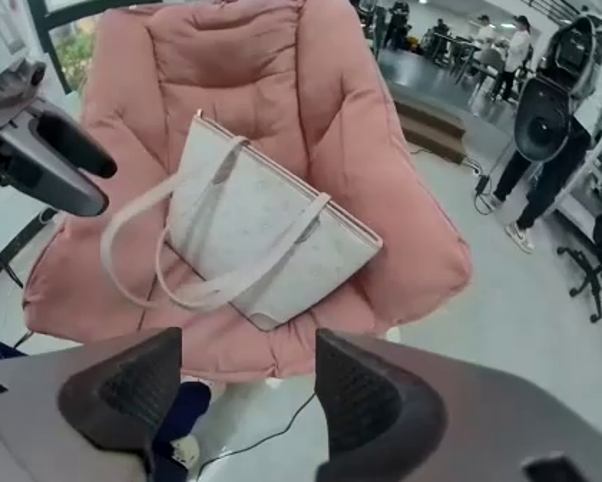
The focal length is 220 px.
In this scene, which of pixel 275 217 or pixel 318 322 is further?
pixel 318 322

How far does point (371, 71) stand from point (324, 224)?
0.368m

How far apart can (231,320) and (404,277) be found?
0.290m

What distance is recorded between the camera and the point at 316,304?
1.327ft

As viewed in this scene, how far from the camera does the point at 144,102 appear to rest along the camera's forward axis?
34.1 centimetres

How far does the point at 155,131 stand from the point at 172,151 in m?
0.066

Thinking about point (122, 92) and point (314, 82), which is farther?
point (314, 82)

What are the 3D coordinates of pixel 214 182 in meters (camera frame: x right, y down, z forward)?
(-0.140, -0.096, 0.330)

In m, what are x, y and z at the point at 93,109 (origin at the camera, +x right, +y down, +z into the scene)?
(-0.403, -0.269, 0.265)

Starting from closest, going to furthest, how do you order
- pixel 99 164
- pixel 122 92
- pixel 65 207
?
pixel 65 207 → pixel 99 164 → pixel 122 92

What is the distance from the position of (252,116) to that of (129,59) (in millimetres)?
334

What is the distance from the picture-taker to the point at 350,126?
416 mm

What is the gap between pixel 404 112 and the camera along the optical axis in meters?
1.884

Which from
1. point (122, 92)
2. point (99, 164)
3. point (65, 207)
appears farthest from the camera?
point (122, 92)

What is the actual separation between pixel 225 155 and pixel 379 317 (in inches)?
14.24

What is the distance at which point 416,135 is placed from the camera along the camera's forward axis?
1732 mm

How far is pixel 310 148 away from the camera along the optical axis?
0.526 m

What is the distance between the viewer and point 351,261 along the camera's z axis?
0.329 m

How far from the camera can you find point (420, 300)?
0.308 metres

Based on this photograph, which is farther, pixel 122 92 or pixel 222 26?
pixel 222 26

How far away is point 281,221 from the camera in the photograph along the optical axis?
330 millimetres

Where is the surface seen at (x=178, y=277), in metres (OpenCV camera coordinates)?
(-0.225, 0.073, 0.363)

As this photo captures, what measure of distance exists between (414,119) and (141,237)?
2.344 meters
